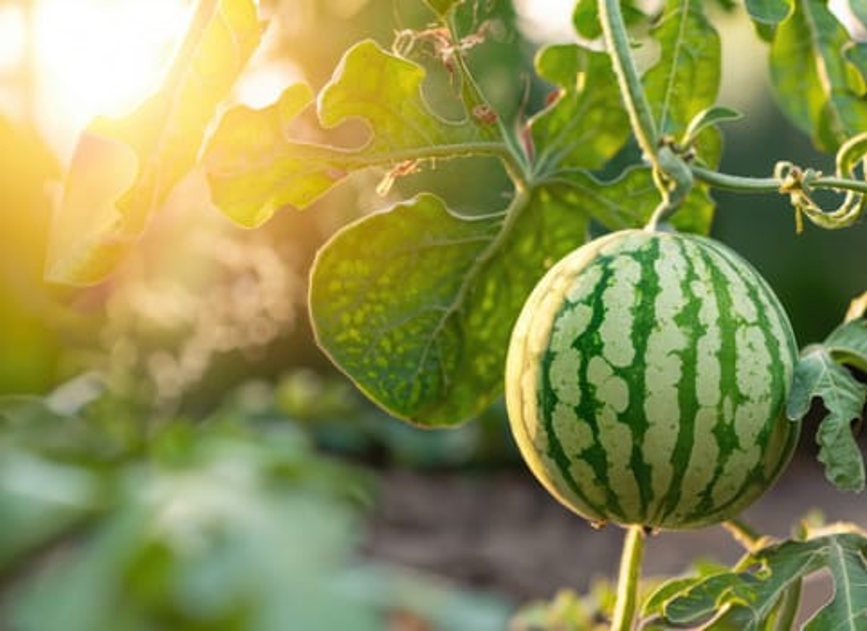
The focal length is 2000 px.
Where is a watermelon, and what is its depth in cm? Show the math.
Position in the image: (651, 383)
Endpoints: (611, 235), (694, 527)
Apparent span = sqrt((694 - 611)^2 + (527 - 235)^2) = 304 px
Actual span ≈ 12.6 cm
Distance from the camera = focal length * actual span / apparent span = 2000 * 12.6 / 304 = 82.9 cm
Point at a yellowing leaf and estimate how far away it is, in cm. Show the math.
Position in the image: (309, 166)
Endpoints: (208, 177), (492, 127)
Apparent span = sqrt((492 - 208)^2 + (177 - 127)^2) = 288 px
Actual span ≈ 12.9 cm
Distance from the camera = focal length * actual span / apparent span = 2000 * 12.9 / 288 = 89.6 cm
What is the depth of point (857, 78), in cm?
100.1
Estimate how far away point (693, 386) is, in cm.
81.7
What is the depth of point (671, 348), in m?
0.819
